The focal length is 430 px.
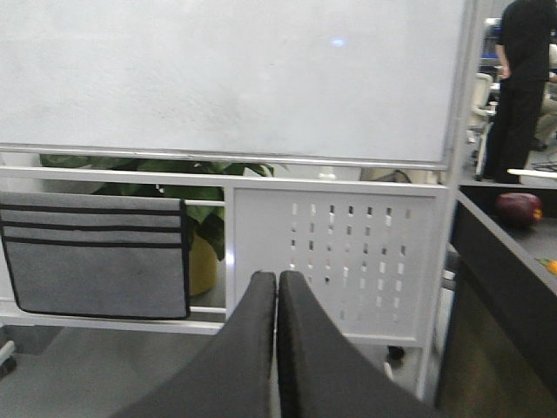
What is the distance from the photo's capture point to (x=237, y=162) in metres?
0.88

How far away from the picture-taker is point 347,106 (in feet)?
2.75

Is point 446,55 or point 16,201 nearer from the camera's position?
point 446,55

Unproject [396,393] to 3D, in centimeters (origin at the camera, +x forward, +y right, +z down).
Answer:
(6.5, 1.8, 2.9)

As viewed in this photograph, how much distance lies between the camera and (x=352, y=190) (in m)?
0.88

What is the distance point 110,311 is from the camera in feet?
3.28

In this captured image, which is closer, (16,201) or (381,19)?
(381,19)

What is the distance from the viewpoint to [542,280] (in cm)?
58.5

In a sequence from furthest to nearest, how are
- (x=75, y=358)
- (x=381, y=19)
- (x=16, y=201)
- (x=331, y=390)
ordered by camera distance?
(x=75, y=358)
(x=16, y=201)
(x=381, y=19)
(x=331, y=390)

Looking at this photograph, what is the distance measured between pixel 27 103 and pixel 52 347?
1.03m

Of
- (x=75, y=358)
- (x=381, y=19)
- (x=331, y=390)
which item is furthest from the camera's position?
(x=75, y=358)

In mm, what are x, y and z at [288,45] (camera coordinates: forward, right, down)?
(808, 23, -281)

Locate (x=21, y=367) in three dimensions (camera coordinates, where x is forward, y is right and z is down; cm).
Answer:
(144.4, -84.6, 56.9)

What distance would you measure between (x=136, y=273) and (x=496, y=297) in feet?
2.35

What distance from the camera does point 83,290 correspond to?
982mm

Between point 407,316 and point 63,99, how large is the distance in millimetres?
861

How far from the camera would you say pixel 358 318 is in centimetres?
99.1

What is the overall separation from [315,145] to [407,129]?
18.3 centimetres

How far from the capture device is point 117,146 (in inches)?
34.74

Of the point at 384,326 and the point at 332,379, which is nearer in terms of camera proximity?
the point at 332,379

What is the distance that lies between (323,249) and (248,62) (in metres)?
0.42

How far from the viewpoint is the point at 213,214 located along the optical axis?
5.028ft

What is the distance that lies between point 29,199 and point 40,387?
0.78 meters
